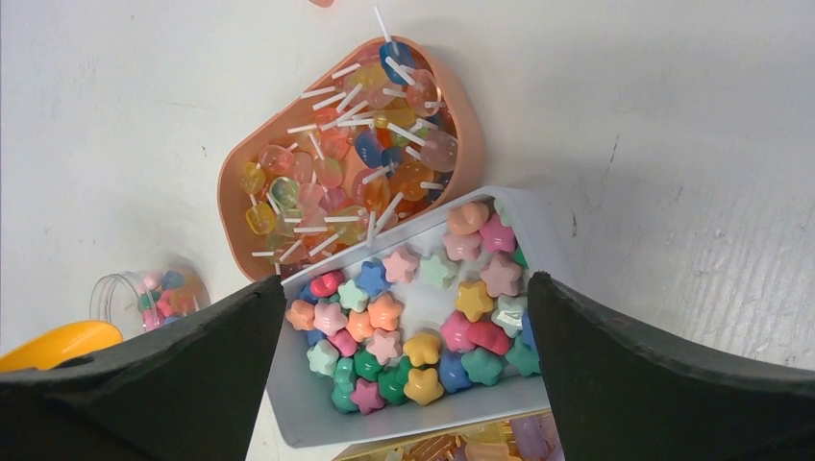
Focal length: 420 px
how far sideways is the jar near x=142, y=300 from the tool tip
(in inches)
Roughly 9 inches left for the jar near x=142, y=300.
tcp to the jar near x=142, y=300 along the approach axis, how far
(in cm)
Looks like 10 centimetres.
